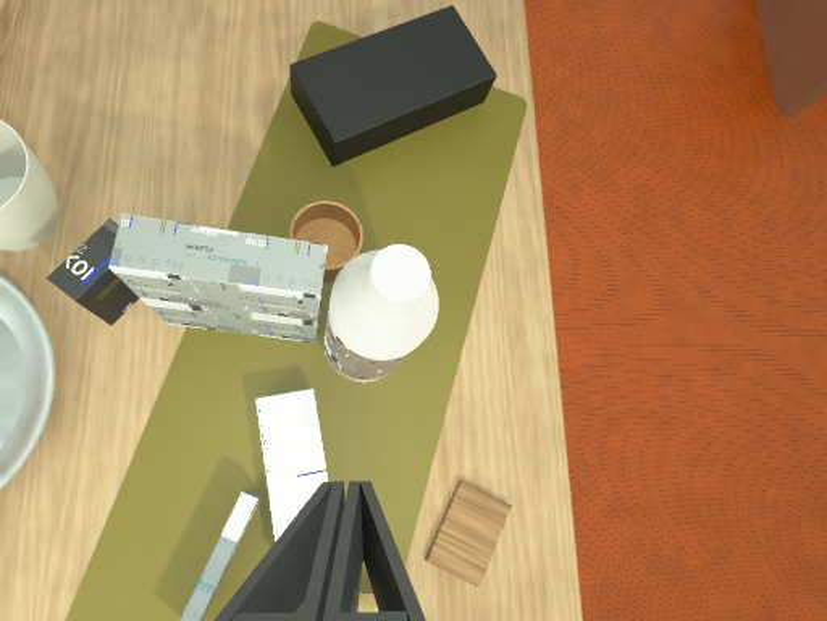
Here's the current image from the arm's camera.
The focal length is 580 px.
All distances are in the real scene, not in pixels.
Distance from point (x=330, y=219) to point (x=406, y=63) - 146 millimetres
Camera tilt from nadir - 17 degrees
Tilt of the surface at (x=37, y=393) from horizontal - 28 degrees
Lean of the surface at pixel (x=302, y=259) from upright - 90 degrees
